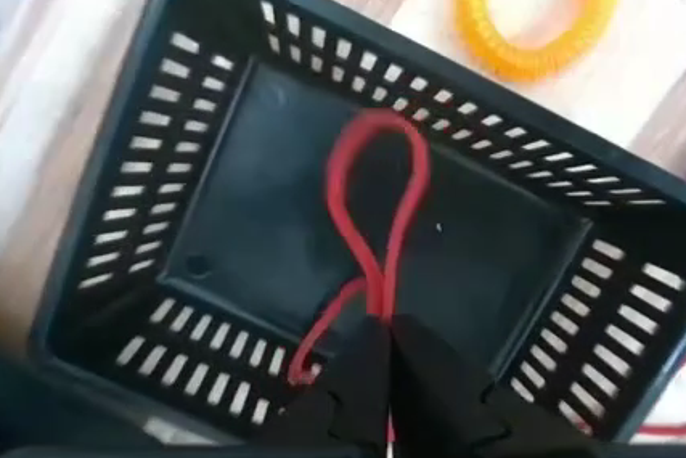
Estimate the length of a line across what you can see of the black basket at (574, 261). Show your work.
Actual size ≈ 15.5 cm
Opposite edges: (100, 137), (646, 410)
Size in pixels = √((646 - 100)² + (410 - 137)²) = 610 px
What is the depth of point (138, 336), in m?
0.156
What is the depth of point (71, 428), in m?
0.173
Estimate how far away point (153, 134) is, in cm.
13.9
